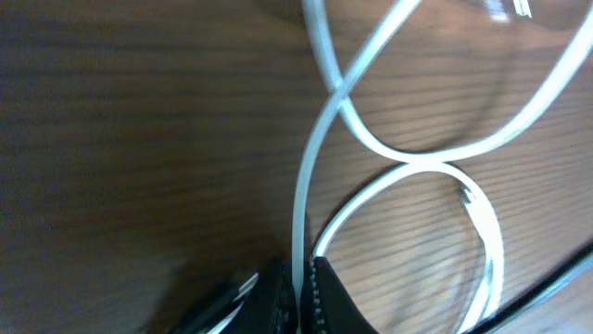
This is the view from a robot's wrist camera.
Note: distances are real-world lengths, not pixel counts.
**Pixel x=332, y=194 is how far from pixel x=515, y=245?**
11.9cm

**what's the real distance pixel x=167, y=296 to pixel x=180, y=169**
3.6cm

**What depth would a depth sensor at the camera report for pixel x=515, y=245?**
15.4cm

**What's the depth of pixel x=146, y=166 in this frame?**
7.6cm

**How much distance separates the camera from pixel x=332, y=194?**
10.1cm

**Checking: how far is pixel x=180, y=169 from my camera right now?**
8.0cm

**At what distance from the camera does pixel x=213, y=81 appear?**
8.0cm

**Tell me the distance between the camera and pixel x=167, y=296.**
8.4cm

